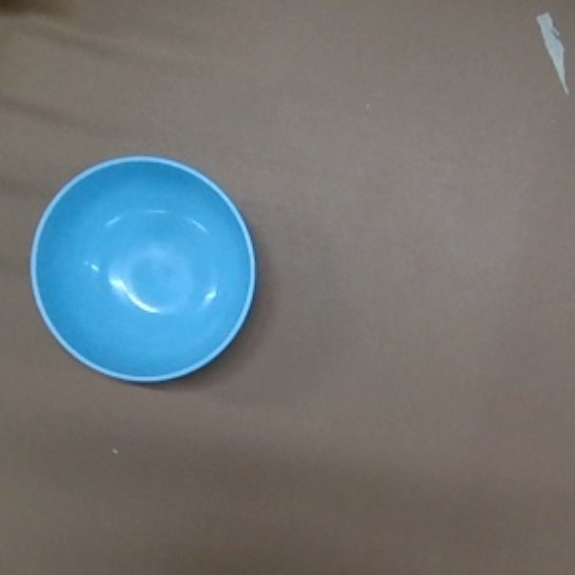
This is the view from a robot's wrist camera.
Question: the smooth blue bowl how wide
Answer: ~13.3 centimetres

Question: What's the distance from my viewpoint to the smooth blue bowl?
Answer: ~49.9 centimetres

